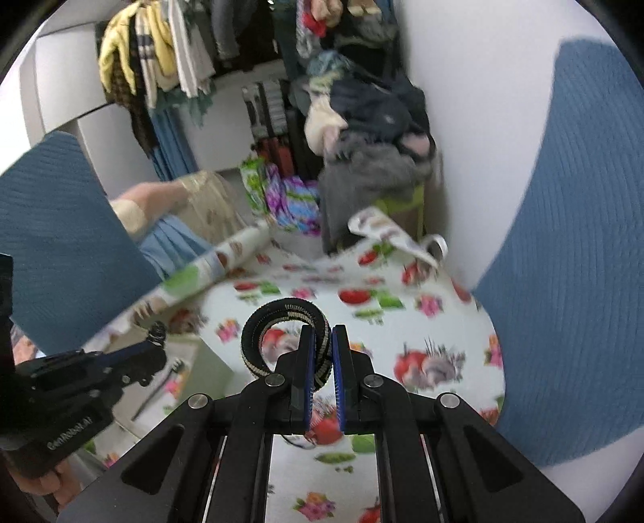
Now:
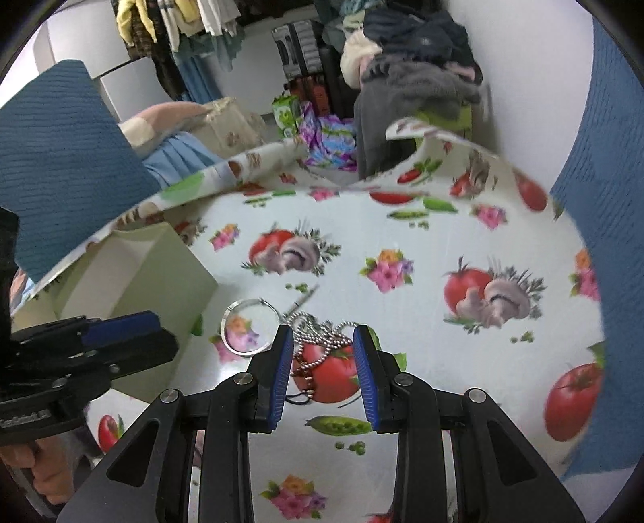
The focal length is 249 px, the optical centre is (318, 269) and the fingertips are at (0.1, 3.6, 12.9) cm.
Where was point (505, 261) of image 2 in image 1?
[438, 341]
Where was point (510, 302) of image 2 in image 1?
[440, 372]
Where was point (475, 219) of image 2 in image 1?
[418, 311]
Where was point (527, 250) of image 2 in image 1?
[455, 331]
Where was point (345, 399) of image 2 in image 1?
[336, 441]
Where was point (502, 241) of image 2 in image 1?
[438, 326]
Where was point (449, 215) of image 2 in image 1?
[398, 311]
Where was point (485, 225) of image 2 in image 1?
[425, 316]
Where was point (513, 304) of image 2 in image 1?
[442, 373]
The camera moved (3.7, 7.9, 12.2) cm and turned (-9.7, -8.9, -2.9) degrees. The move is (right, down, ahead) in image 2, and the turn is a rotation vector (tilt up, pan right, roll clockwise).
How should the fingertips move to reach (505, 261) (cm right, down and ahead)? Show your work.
Match in image 1: (438, 341)
Lens distortion: too large to triangulate
Estimated depth ≈ 22.1 cm
Right of the camera ≈ 20.9 cm
Down from the camera ≈ -0.9 cm
From the fingertips = (right, down, depth) − fingertips = (20.9, -0.9, 22.1) − (0.1, 3.6, 12.9) = (20.8, -4.5, 9.2) cm
Would closing now pinch that exact spot? no
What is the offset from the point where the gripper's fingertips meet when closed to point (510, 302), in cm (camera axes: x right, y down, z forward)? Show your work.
Match in image 1: (440, 372)
Lens distortion: too large to triangulate
Estimated depth ≈ 19.3 cm
Right of the camera ≈ 19.2 cm
Down from the camera ≈ 3.3 cm
From the fingertips = (right, down, depth) − fingertips = (19.2, 3.3, 19.3) − (0.1, 3.6, 12.9) = (19.1, -0.3, 6.4) cm
Would closing now pinch that exact spot? no
